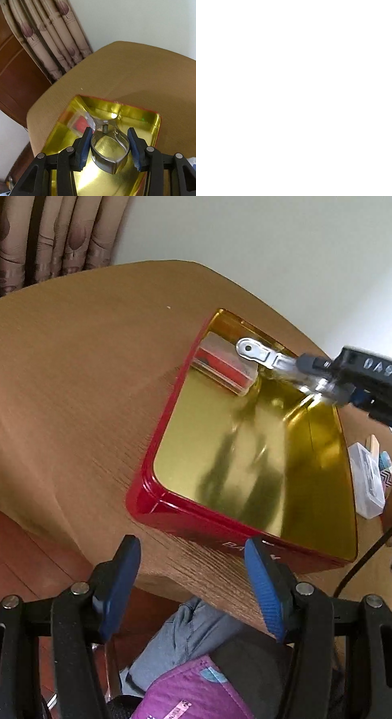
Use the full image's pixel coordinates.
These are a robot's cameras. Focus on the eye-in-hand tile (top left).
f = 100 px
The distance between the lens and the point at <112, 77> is 0.28 meters.
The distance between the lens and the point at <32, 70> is 0.64 meters.
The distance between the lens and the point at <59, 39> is 0.63 meters.
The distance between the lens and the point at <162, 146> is 0.13 meters.
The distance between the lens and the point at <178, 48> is 0.25 meters.
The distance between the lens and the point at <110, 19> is 0.39 meters.
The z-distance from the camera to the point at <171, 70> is 0.22 meters.
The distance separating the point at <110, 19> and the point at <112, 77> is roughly 0.35 meters.
